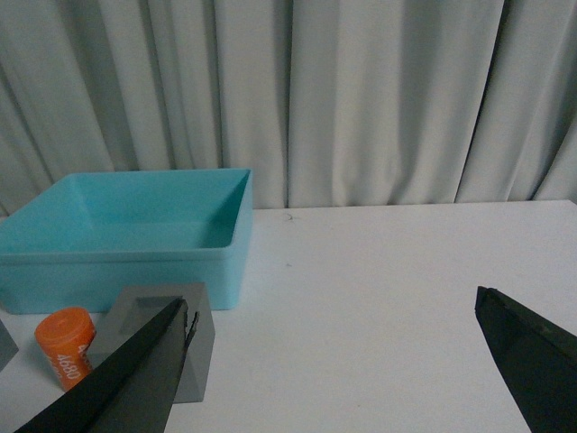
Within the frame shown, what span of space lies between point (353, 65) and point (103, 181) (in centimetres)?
45.7

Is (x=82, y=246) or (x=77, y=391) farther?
(x=82, y=246)

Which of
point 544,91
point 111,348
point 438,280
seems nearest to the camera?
point 111,348

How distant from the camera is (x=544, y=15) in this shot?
1.632 ft

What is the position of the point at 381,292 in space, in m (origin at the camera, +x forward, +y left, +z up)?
(0.488, -0.126, -0.098)

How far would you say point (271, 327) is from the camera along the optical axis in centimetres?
43.9

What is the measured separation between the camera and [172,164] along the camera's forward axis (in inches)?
25.17

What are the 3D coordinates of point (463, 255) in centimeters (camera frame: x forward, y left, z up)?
(55.5, -27.2, -5.4)

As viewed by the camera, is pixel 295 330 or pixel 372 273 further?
pixel 372 273

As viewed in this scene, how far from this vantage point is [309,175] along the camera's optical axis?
25.78 inches

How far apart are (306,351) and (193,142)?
0.389m

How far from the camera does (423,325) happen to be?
1.433 feet

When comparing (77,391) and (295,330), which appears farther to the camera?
(295,330)

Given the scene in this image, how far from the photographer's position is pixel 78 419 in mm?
60

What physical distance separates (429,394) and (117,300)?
32.9 cm

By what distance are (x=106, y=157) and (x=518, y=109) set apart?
699 millimetres

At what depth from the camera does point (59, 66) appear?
537 millimetres

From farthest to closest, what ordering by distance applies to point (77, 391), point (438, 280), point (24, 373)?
point (438, 280) → point (24, 373) → point (77, 391)

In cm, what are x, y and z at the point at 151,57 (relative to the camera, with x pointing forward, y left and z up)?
(54.1, 21.0, 24.8)

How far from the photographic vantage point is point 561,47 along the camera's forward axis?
0.533 metres

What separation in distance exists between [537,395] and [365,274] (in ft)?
1.474

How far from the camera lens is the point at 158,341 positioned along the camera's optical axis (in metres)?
0.080

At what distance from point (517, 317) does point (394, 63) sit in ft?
1.808
